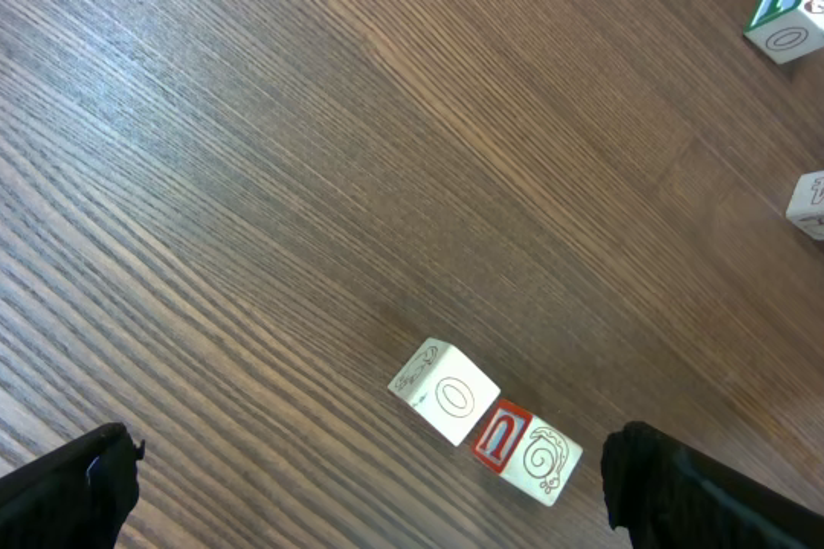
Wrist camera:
[request] How should I move, left or right, to get my gripper in line with the cube at x=440, y=382?
[reply] right
[request] 0.055m forward along the gripper axis — would that still leave it short of the cube at x=440, y=382? Write 1 for yes and 0 for no.
[reply] 1
